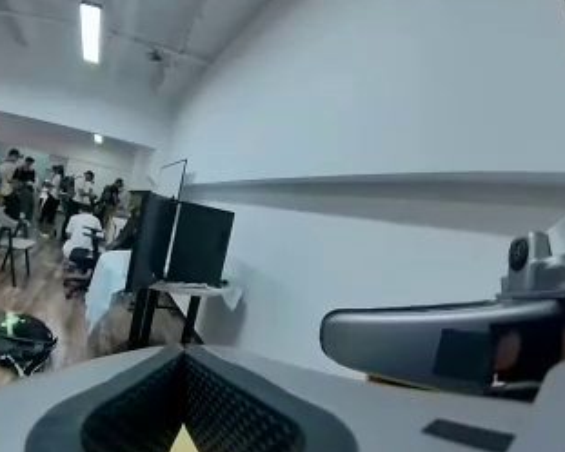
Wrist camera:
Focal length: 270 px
Q: Is pixel x=79, y=160 farther from the camera than pixel x=215, y=166, or is it the other way around?
A: Pixel x=79, y=160 is further.
Q: Is pixel x=44, y=240 less than 23ft away from where the picture was taken?
A: yep
Q: Compare the depth of pixel x=211, y=307 and pixel x=300, y=267. Which is farther?
A: Pixel x=211, y=307 is deeper.
Q: Given pixel x=153, y=333 and pixel x=402, y=260, return the one closer to the camera.
A: Should be pixel x=402, y=260.
